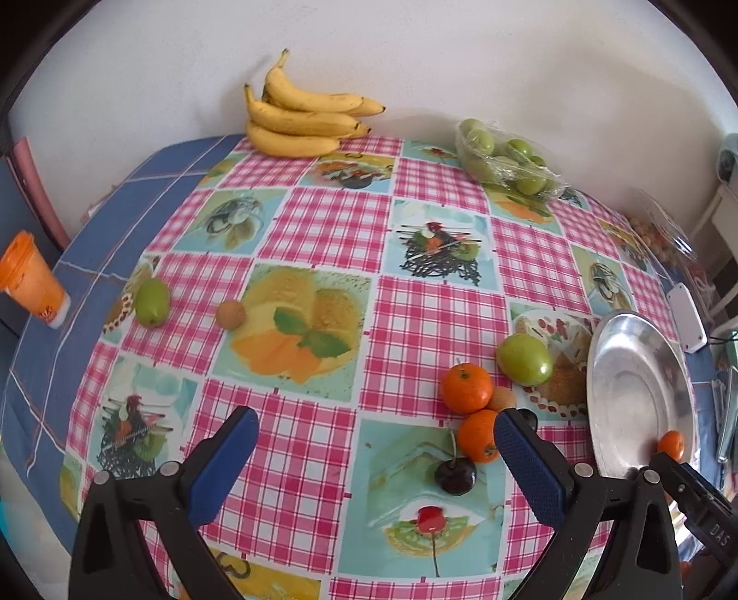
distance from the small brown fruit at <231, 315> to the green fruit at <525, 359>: 0.234 m.
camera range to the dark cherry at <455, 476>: 0.161 m.
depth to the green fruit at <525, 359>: 0.194 m.
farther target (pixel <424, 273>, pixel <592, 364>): Pixel <424, 273>.
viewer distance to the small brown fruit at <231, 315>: 0.210 m.
